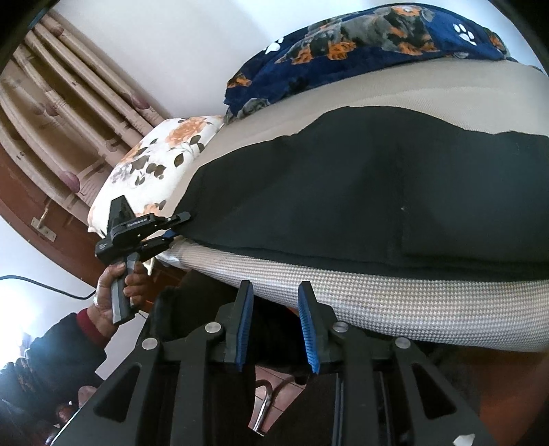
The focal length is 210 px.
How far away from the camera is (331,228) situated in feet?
0.60

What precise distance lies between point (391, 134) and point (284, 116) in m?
0.31

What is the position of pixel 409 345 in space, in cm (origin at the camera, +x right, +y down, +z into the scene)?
(5.4, 4.5, 6.2)

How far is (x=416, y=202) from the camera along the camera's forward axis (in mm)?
146

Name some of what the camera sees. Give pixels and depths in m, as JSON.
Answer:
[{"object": "bed", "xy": [411, 302], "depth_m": 0.124}, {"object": "black pants", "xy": [377, 192], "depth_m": 0.172}]

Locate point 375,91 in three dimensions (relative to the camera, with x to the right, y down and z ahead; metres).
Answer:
(0.189, -0.262, 0.295)

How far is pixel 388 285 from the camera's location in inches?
5.58

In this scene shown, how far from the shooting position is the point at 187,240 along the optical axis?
13.95 inches

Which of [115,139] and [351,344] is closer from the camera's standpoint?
[351,344]

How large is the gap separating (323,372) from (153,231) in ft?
1.08

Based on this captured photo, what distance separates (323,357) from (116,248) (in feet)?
1.10

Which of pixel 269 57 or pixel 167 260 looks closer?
pixel 167 260

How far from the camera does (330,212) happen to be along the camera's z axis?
7.52 inches

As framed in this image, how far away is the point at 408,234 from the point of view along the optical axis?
138mm

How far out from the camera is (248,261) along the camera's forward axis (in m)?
0.24

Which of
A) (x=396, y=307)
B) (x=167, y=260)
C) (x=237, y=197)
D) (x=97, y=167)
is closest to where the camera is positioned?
(x=396, y=307)

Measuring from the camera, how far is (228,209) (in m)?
0.29

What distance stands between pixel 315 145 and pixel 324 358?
0.814 ft
